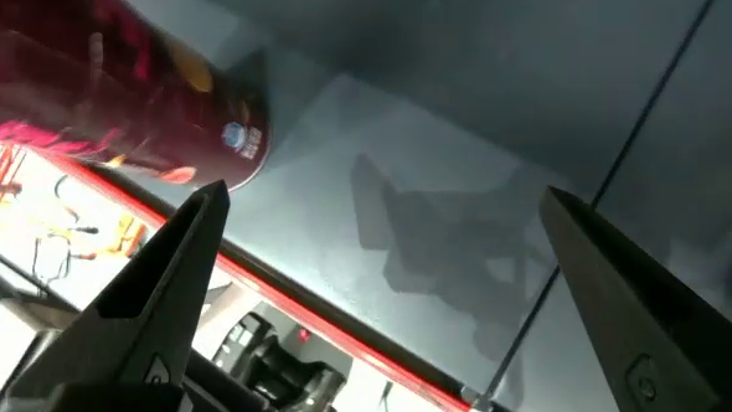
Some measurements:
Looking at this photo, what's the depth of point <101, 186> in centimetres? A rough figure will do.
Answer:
27
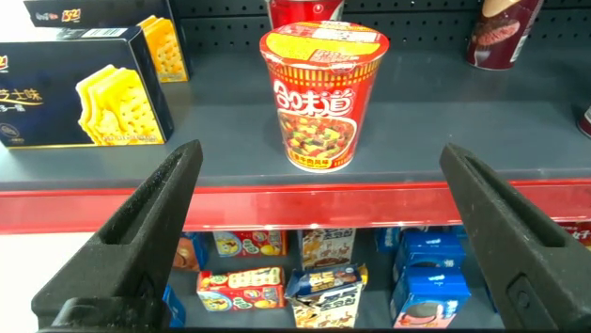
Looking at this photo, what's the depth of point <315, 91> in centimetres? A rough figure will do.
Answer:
20
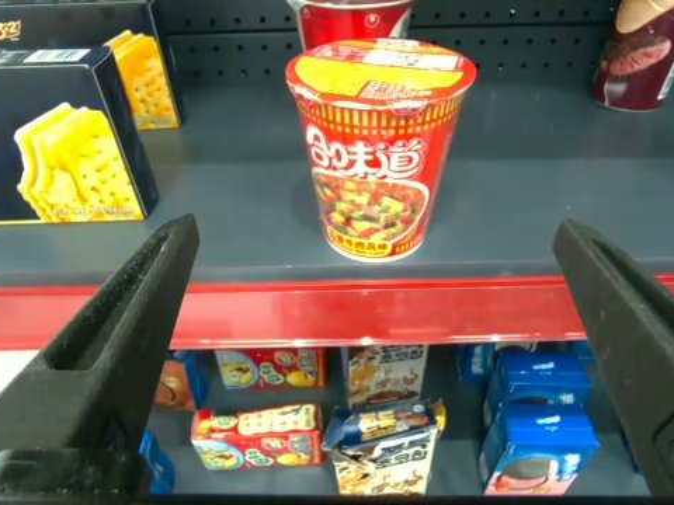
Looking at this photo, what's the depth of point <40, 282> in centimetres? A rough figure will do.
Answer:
25
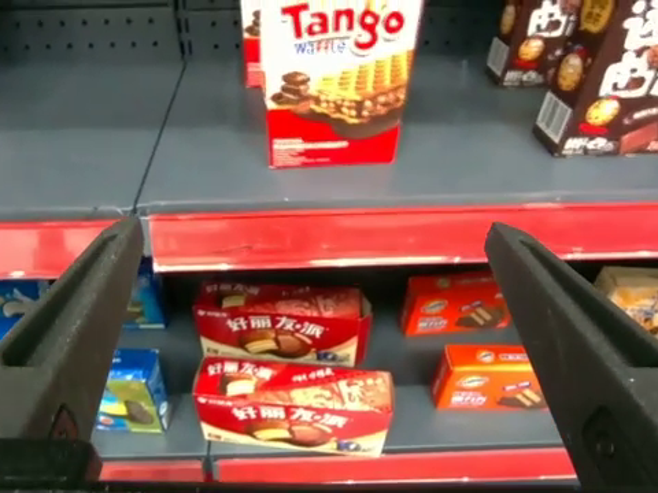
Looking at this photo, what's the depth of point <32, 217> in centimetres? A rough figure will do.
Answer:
29
